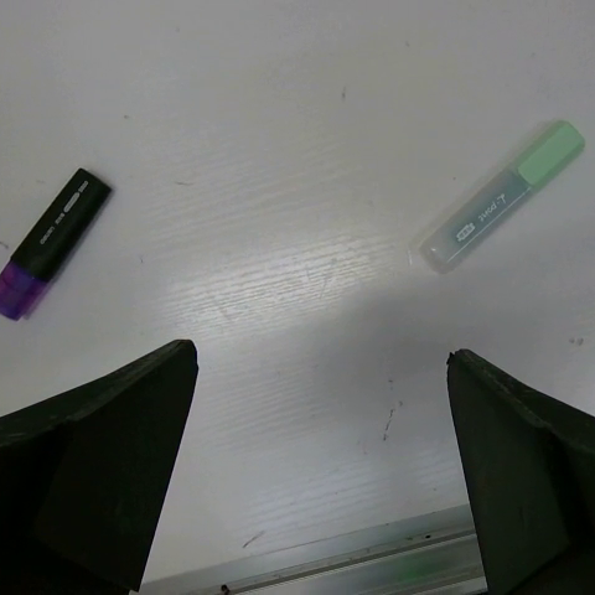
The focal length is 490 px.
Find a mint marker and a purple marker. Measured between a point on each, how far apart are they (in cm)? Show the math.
Mint marker: at (559, 145), depth ≈ 28.7 cm
Purple marker: at (47, 247), depth ≈ 30.2 cm
Gap across the image ≈ 31.8 cm
Depth gap = 30.2 − 28.7 = 1.5 cm
Distance = √(gap across the image² + depth gap²) = √(31.8² + 1.5²) = 31.8 cm
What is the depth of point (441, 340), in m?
0.30
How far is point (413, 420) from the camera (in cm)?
30.7
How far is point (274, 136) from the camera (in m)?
0.31
